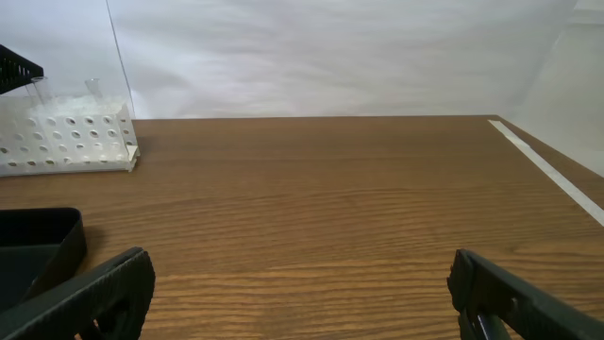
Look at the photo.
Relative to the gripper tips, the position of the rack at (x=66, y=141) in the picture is higher.
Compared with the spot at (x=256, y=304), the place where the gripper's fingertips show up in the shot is higher.
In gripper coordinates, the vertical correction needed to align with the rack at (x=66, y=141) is 8.0 centimetres down.
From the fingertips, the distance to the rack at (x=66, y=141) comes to 43.7 centimetres.
